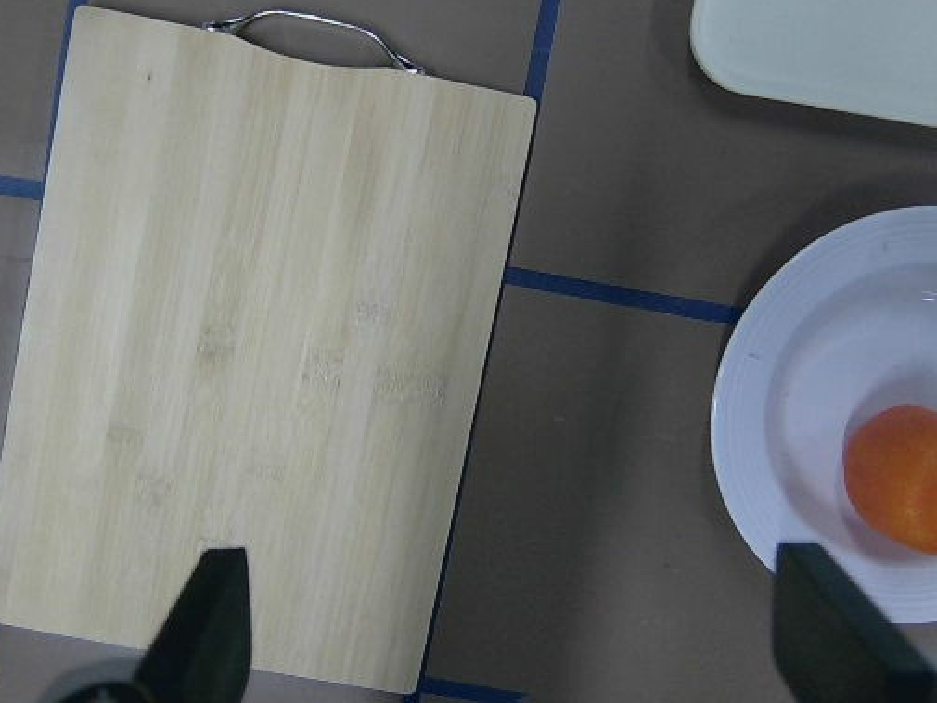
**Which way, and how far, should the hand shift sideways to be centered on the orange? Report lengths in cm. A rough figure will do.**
23 cm to the right.

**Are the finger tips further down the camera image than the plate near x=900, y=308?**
Yes.

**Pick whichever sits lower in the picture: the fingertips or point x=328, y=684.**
Point x=328, y=684.

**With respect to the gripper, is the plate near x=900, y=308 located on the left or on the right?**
Right.

